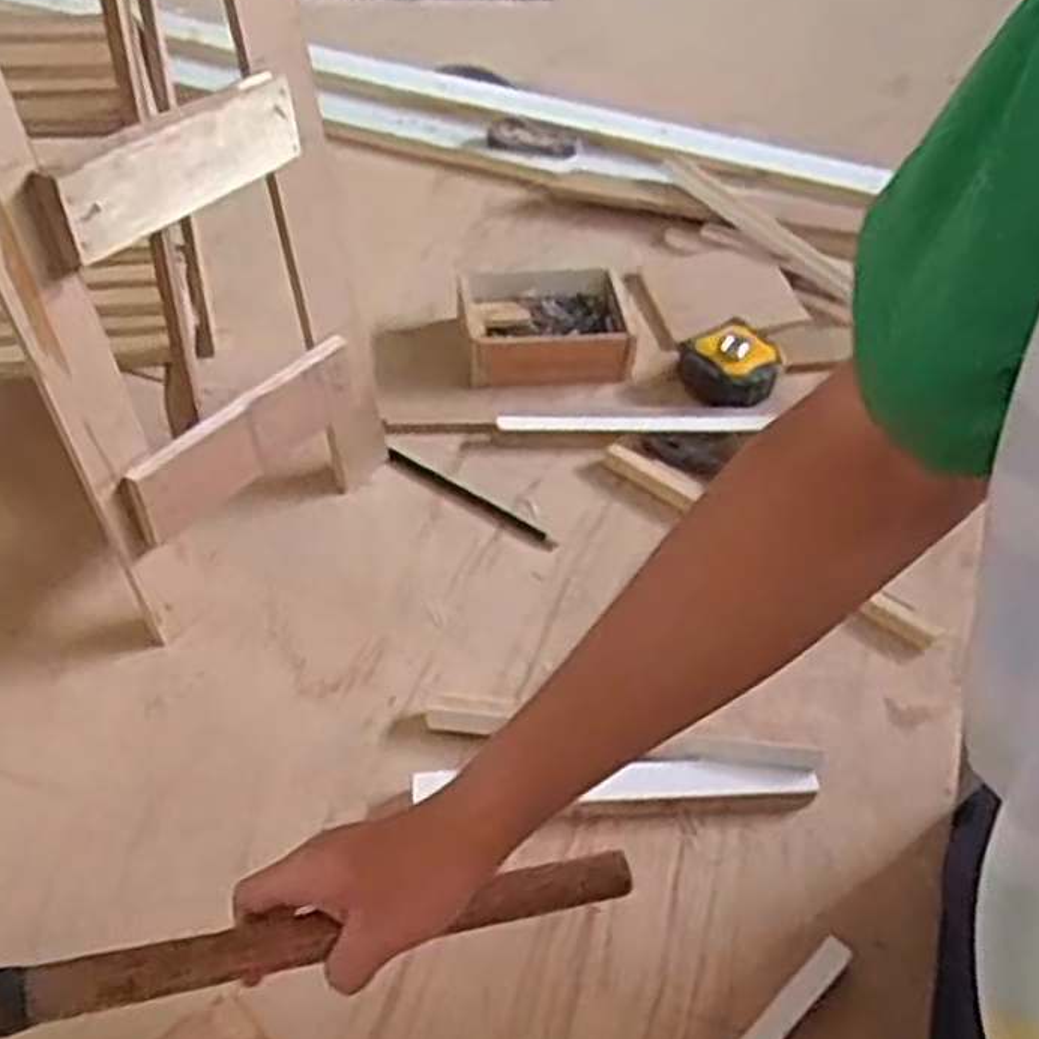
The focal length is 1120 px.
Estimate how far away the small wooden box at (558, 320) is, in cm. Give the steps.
Edges: (464, 334), (634, 326)
True span ≈ 14.9 cm
Span in pixels = √((634 − 464)² + (334 − 326)²) = 170 px
Depth = focal length × true span / span in pixels = 1120 × 14.9 / 170 = 98.2 cm
